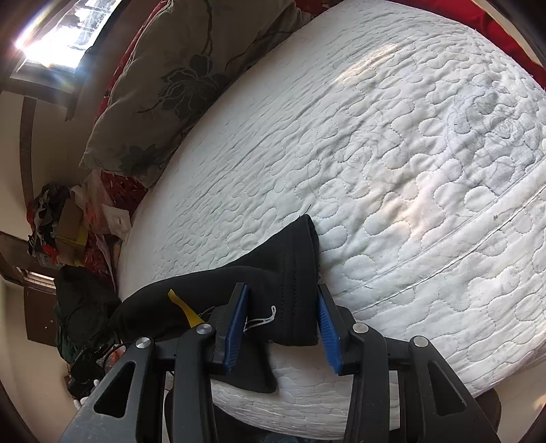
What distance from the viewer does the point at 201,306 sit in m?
0.163

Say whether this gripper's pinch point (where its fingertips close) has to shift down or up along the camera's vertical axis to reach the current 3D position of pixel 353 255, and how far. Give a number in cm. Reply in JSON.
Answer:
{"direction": "up", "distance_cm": 2.2}

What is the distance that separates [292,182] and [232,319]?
13.3 cm

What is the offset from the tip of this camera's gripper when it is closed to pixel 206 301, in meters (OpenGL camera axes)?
(-0.061, -0.020, -0.033)

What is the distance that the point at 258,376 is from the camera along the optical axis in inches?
6.36

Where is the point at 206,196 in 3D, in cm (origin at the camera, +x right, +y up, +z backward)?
(-9.9, 5.3, -27.6)

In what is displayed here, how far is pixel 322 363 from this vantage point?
134 millimetres

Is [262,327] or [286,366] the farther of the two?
[286,366]

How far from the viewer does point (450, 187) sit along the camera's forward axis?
9.8 centimetres

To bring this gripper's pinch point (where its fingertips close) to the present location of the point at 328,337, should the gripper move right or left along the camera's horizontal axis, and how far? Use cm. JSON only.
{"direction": "right", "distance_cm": 2.1}

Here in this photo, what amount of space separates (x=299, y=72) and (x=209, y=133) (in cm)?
19.0

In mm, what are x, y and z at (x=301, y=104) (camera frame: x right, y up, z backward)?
(26, 143, -198)

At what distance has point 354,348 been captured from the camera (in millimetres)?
68

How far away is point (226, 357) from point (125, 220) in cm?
82.4

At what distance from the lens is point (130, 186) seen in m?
0.629

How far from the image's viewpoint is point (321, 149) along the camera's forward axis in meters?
0.169

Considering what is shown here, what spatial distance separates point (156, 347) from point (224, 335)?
0.030 meters

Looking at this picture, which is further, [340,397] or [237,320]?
[340,397]

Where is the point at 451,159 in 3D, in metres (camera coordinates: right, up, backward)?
(0.115, 0.050, -0.098)

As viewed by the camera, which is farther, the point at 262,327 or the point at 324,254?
the point at 324,254

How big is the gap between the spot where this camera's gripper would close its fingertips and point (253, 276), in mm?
26

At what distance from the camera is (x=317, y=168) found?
0.169 metres

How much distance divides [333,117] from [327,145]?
31 millimetres

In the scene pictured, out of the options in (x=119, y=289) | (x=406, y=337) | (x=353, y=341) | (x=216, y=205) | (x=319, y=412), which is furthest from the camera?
(x=119, y=289)

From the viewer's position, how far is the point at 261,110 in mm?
243

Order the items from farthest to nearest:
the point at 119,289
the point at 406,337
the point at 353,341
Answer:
the point at 119,289 > the point at 406,337 > the point at 353,341

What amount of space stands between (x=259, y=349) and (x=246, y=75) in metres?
0.449
